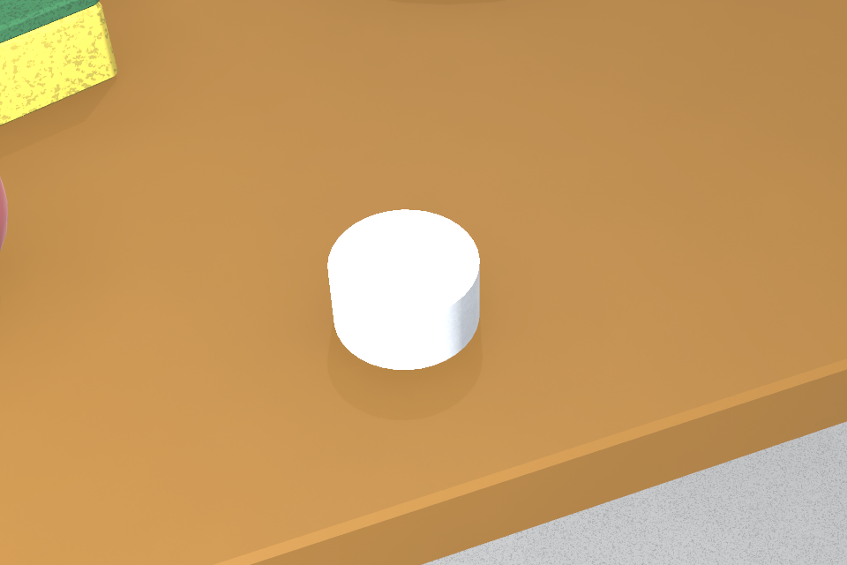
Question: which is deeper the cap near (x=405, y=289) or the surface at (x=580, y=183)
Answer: the surface at (x=580, y=183)

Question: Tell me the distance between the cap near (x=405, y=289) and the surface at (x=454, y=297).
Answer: 0.5 in

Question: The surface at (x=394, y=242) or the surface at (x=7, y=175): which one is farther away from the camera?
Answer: the surface at (x=7, y=175)

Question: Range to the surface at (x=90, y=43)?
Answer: 17.7 in

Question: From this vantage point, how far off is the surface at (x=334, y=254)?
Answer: 14.8 in

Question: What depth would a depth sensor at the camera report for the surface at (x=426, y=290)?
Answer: 14.4 in

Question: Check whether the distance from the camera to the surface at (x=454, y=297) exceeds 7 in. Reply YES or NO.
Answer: YES

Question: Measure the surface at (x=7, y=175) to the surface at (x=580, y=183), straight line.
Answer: 7.2 in

